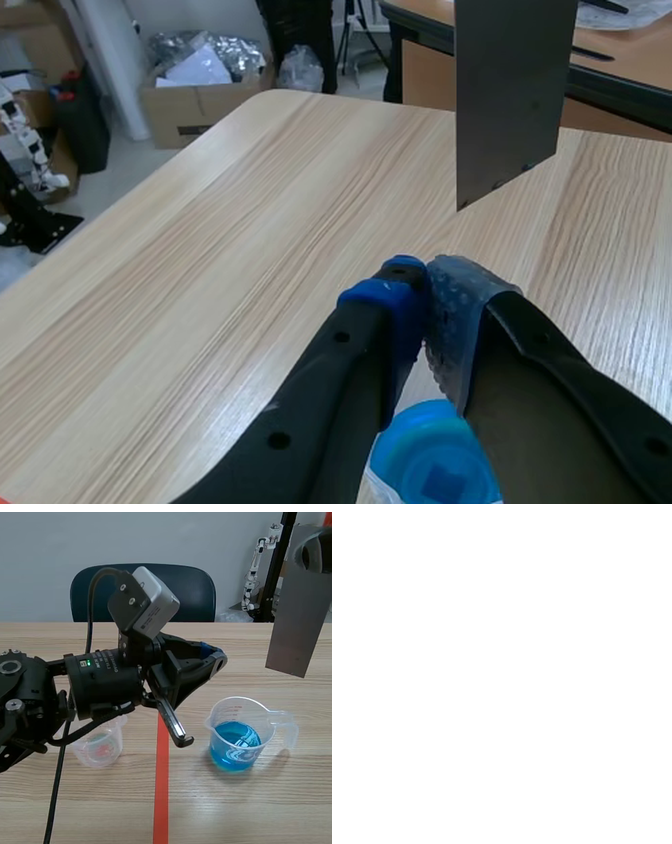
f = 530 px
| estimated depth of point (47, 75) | 2.3 metres |
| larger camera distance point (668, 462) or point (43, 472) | Point (43, 472) |
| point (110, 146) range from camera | 2.4 metres |
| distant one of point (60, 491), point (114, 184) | Point (114, 184) |
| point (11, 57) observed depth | 2.3 metres |
